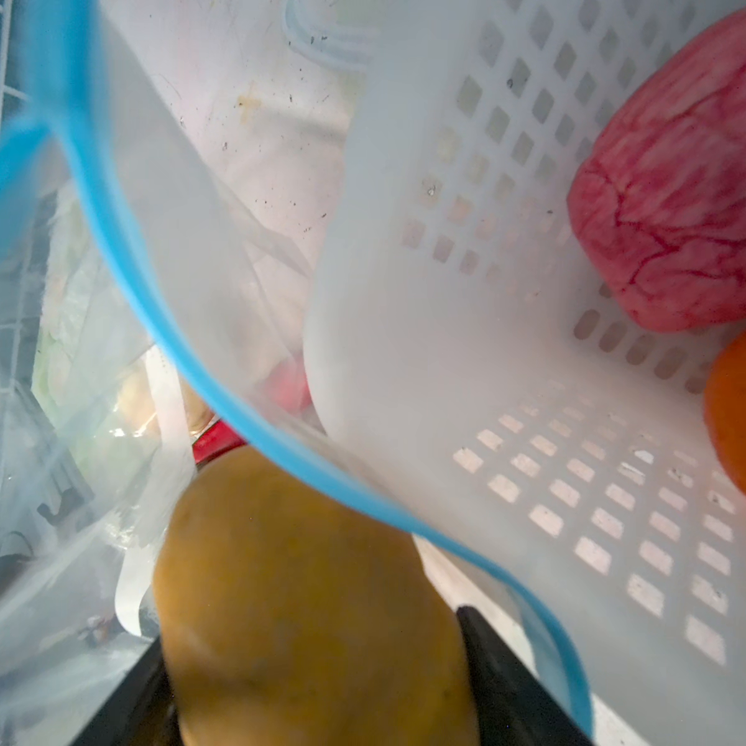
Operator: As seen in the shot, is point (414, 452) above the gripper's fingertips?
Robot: yes
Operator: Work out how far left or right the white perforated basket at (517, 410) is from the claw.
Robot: right: 63 millimetres
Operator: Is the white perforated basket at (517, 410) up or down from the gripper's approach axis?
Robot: up
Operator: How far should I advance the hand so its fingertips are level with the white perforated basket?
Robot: 51 millimetres
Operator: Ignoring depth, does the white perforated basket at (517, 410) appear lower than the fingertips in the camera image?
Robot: no
